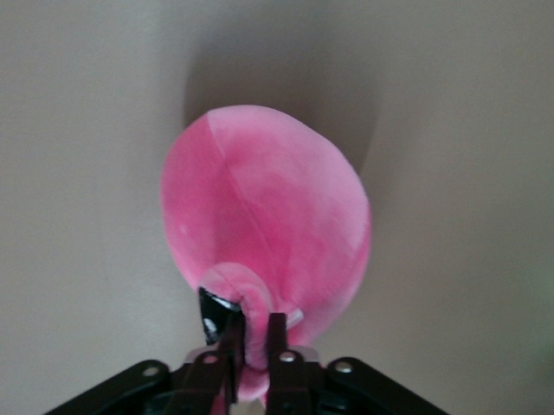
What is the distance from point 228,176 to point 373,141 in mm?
180

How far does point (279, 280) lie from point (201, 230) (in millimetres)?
47

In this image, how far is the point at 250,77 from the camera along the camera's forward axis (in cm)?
26.9

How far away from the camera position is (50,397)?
43.0 cm

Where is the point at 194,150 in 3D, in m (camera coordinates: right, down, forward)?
(-0.048, -0.033, 0.188)

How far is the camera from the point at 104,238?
324 millimetres

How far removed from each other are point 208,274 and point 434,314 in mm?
409

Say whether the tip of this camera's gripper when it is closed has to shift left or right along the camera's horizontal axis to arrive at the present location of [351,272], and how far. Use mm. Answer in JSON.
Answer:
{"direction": "right", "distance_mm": 50}

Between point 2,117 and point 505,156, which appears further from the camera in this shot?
point 505,156

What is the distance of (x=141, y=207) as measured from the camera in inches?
12.33

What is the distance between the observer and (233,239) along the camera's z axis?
0.562 feet

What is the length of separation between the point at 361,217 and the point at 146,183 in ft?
0.659

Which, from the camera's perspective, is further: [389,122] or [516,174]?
[516,174]

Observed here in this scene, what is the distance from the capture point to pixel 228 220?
0.174 m

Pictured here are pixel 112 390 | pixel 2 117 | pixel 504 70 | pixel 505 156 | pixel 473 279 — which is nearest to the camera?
pixel 112 390

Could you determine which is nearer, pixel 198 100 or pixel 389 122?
pixel 198 100

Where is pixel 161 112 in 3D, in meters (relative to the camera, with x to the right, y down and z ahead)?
(-0.096, -0.079, 0.273)

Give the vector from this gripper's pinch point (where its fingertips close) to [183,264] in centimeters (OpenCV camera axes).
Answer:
(-4.0, -3.0, 1.4)

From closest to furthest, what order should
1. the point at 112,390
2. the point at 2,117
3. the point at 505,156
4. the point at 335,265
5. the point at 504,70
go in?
the point at 112,390 → the point at 335,265 → the point at 2,117 → the point at 504,70 → the point at 505,156

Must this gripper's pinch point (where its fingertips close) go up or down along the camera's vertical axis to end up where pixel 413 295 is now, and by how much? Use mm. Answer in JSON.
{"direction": "down", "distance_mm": 52}

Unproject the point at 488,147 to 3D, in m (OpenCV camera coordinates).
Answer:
(0.210, -0.062, 0.334)

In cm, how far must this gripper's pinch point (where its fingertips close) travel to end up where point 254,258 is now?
3.5

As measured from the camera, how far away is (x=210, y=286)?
5.70 inches

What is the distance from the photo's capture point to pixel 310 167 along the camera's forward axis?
193 mm

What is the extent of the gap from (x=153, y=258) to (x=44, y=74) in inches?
7.30

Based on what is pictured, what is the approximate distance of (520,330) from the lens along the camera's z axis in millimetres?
505

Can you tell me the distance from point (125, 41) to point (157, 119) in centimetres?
5.9
